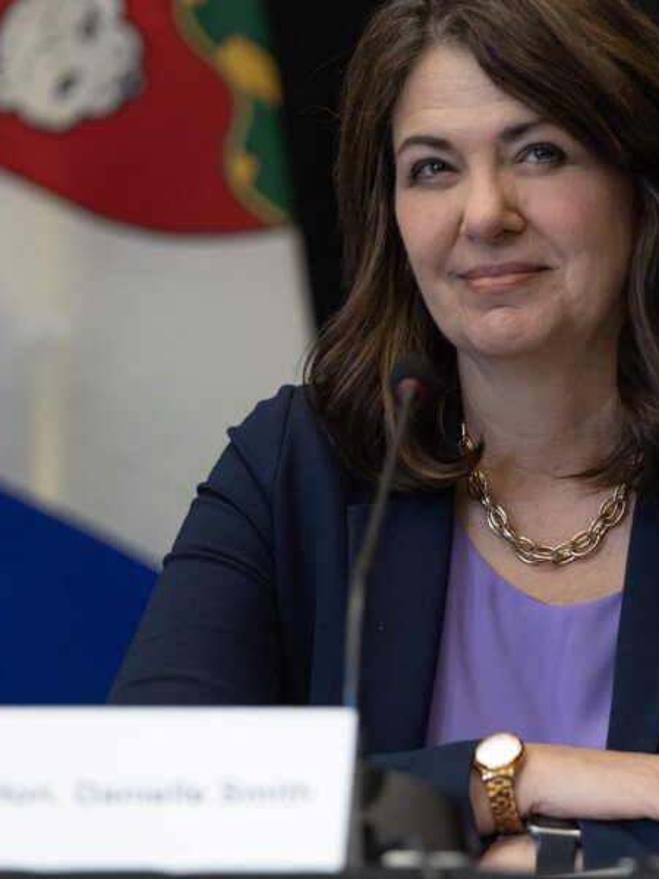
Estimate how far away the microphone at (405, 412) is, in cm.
302.7
